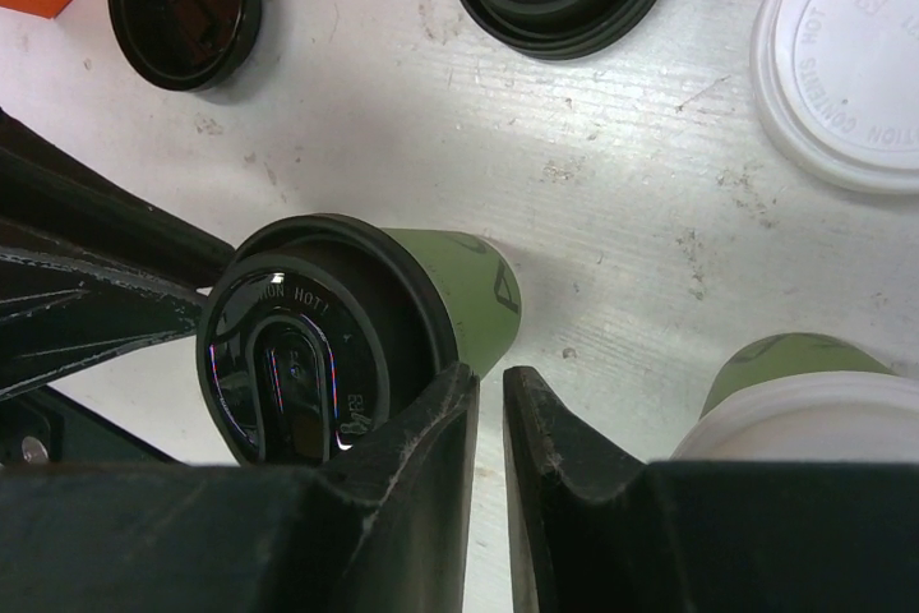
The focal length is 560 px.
(1) If the black lid at (185, 38) were pushed sideways until it fit snugly against the white lid at (899, 90), which way would it travel in the photo, right or left?
Solution: right
(2) If a cover slid in from the right edge of the image, would the black lid at (185, 38) be hidden before or after the white lid at (899, 90)?
Solution: after
